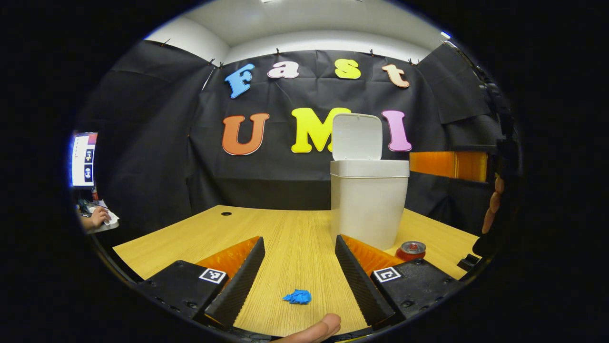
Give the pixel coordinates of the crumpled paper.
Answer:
(297, 297)

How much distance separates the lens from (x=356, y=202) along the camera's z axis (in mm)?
301

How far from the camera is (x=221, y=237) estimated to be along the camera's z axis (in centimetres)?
38.8

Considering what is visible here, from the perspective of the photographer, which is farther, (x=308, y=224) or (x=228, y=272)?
(x=308, y=224)

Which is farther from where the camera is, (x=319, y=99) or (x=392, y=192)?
(x=319, y=99)

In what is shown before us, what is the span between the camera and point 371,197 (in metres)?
0.296

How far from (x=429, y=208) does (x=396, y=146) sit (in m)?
0.499

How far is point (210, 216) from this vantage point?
0.550m

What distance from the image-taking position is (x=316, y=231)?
0.481 metres

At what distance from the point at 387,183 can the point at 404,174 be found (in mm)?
51

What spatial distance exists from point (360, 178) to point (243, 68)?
124.7cm

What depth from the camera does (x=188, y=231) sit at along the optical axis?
1.223ft

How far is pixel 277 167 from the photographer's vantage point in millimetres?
761

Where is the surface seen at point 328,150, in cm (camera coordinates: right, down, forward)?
(13.4, -14.8, 78.0)

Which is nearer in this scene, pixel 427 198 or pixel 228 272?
pixel 228 272

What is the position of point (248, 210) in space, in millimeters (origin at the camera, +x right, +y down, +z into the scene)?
(-262, 190, 675)

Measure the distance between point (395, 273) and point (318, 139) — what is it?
77.6 cm

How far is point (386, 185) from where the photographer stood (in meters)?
0.290

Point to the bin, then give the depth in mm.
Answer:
[368, 204], 298 mm
